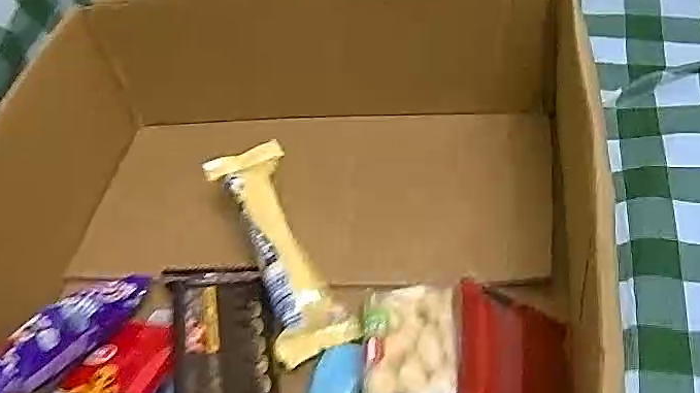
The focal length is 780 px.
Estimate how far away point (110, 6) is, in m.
0.415
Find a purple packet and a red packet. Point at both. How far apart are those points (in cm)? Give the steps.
Purple packet: pixel (55, 338), depth ≈ 33.6 cm
Red packet: pixel (506, 374), depth ≈ 29.1 cm
Offset in the image plane ≈ 19.4 cm
Depth offset = 33.6 - 29.1 = 4.5 cm
Straight-line distance = √(offset in the image plane² + depth offset²) = √(19.4² + 4.5²) = 19.9 cm
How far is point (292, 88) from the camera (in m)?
0.446
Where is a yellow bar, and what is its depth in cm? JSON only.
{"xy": [280, 252], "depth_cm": 35.5}
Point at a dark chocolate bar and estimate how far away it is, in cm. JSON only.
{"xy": [230, 363], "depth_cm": 32.8}
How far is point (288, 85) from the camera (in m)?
0.444
